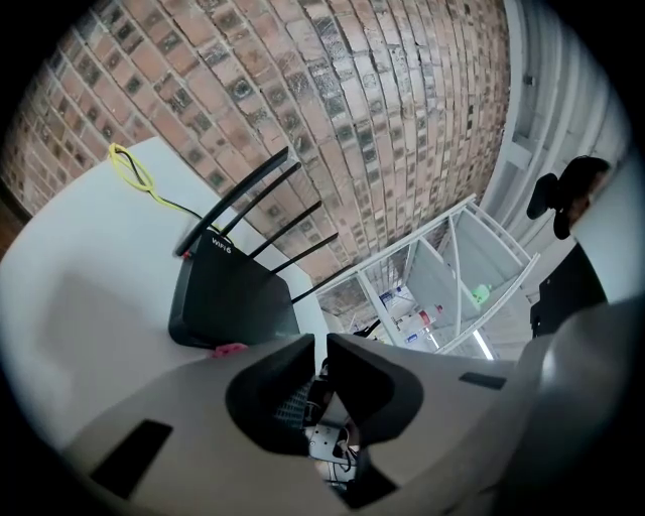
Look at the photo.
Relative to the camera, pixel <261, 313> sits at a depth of 0.243 m.
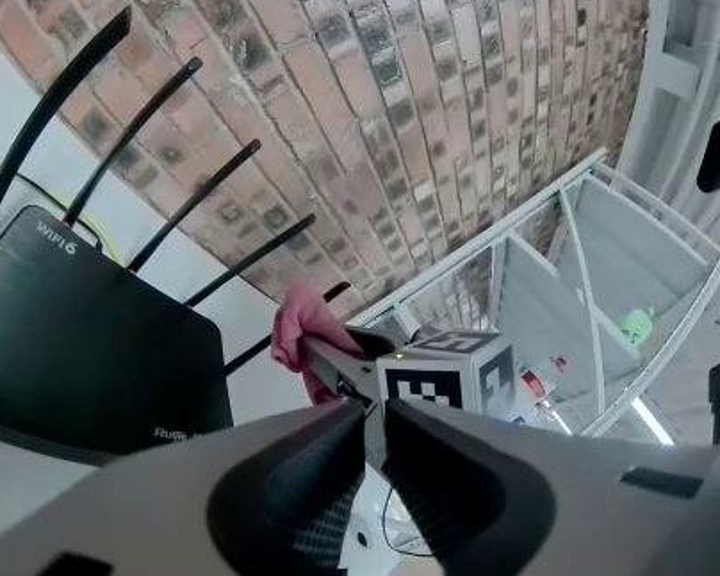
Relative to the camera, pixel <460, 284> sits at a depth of 1.048 m.
